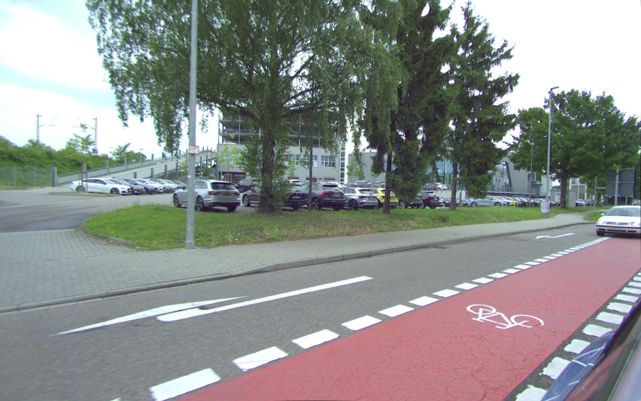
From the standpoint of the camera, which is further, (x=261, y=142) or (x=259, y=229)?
(x=261, y=142)

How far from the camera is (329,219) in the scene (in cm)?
1301

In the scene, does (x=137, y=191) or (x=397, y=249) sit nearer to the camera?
(x=397, y=249)

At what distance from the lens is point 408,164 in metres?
15.0

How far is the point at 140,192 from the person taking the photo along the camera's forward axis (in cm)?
3246

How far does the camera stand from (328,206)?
19.0 metres

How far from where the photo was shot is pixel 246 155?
13.3 metres

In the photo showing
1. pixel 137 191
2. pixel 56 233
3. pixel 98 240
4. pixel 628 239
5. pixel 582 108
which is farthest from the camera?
pixel 582 108

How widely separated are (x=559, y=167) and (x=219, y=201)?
42.4 meters

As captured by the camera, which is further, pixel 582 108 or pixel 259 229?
pixel 582 108

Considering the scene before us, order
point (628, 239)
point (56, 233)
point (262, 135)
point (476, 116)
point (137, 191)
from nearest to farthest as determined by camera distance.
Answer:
1. point (56, 233)
2. point (262, 135)
3. point (628, 239)
4. point (476, 116)
5. point (137, 191)

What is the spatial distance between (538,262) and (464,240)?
4.32 metres

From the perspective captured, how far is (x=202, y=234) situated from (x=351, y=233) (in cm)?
506

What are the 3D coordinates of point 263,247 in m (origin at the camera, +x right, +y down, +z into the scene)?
(-1.37, 1.24, 8.52)

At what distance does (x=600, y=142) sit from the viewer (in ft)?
113

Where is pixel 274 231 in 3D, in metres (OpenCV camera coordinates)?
(-1.27, 1.02, 10.11)

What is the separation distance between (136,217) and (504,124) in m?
20.0

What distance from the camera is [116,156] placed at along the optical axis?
70362mm

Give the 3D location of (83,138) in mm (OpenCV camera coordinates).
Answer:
(-19292, -4646, 27434)

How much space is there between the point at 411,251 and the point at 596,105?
38.1m

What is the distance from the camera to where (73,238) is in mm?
9042

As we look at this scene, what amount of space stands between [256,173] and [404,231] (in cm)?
635

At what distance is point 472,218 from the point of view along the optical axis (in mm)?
18771
